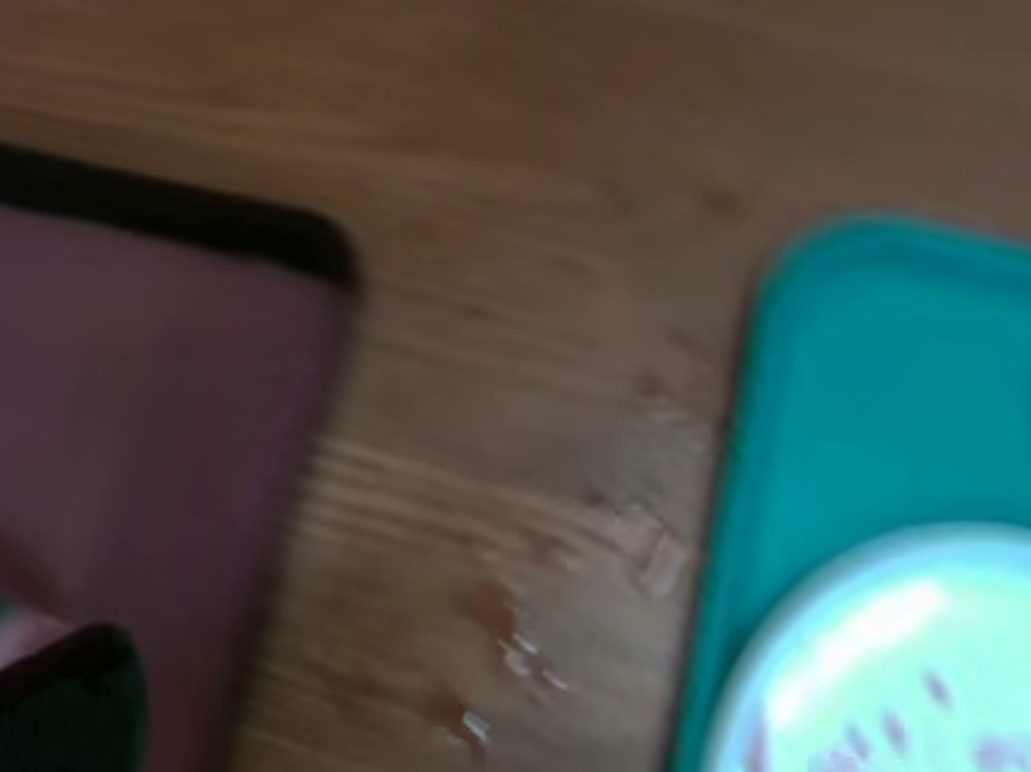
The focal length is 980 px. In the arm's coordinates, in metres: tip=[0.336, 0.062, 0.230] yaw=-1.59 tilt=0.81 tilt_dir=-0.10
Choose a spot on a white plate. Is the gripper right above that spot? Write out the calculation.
White plate: pixel (899, 761)
Going straight down, the gripper lands at: (553, 685)
Offset right in the image ~ 0.111 m
Offset up in the image ~ -0.022 m
Image right, in the arm's axes = (cos(yaw), sin(yaw)) = (cos(-1.59), sin(-1.59)) = (-0.019, -1.000)
Image up, in the arm's axes = (-sin(yaw), cos(yaw)) = (1.000, -0.019)
Move = offset right * image right + offset up * image up = 0.111 * (-0.019, -1.000) + (-0.022) * (1.000, -0.019) = (-0.024, -0.111) m
Target = tip + move = (0.336, 0.062) + (-0.024, -0.111) = (0.312, -0.049) m
Length of the move = sqrt((-0.024)**2 + (-0.111)**2) = 0.114 m
Lined up (within 0.02 m)? 0.114 >= 0.02, so no
